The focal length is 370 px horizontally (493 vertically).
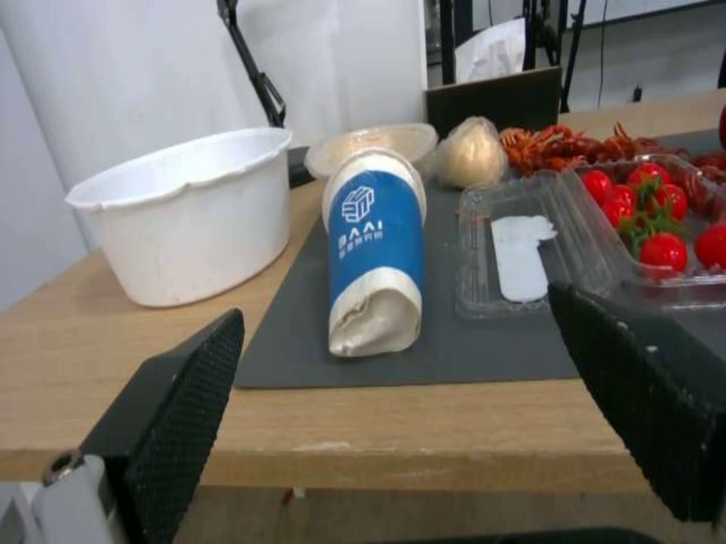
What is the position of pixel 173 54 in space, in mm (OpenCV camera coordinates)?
(-415, -374, 802)

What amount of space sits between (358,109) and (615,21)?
7.535 ft

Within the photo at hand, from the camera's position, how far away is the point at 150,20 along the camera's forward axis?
30.82 inches

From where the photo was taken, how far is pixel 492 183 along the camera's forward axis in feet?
1.494

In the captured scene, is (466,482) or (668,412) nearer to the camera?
(668,412)

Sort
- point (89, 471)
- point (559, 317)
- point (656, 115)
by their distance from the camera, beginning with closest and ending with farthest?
point (89, 471)
point (559, 317)
point (656, 115)

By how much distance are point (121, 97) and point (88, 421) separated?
0.804m

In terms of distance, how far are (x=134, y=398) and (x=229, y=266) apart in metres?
0.300

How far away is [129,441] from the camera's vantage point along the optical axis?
7.0 cm

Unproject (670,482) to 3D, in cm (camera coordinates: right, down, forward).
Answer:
(6.2, 3.0, 7.4)

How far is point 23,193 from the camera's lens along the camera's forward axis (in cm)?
84.9

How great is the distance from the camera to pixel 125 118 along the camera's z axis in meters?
0.872

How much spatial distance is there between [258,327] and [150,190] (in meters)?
0.265

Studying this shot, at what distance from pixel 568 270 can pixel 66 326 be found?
1.580 ft

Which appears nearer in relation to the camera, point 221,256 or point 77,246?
point 221,256

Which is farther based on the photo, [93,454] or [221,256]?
[221,256]

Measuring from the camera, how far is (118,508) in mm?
68

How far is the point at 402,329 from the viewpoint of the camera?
0.248 meters

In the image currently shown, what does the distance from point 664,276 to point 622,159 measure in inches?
9.15

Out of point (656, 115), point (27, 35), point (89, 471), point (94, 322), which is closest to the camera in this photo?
point (89, 471)

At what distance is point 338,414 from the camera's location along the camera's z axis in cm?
22.7

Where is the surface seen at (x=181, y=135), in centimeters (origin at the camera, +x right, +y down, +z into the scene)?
(-42.8, -25.8, 86.6)

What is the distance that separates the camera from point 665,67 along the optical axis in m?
2.357
